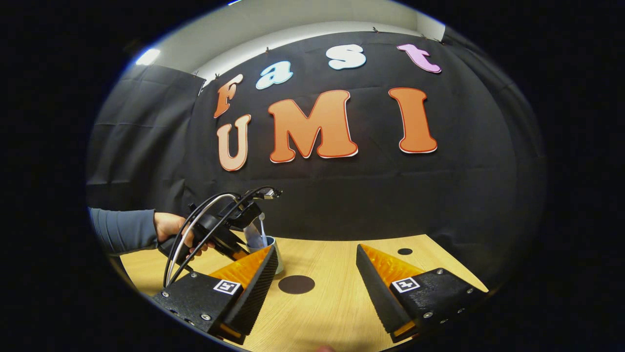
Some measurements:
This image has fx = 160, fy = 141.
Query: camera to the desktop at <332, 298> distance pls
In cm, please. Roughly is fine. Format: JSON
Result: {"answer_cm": 24}
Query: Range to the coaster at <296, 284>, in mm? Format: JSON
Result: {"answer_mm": 301}
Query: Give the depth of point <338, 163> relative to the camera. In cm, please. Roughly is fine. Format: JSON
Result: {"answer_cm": 54}
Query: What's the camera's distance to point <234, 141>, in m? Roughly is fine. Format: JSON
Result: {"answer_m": 0.72}
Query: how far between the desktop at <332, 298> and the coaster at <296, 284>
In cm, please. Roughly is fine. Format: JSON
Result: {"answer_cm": 10}
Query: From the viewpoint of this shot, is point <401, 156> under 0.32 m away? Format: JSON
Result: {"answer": false}
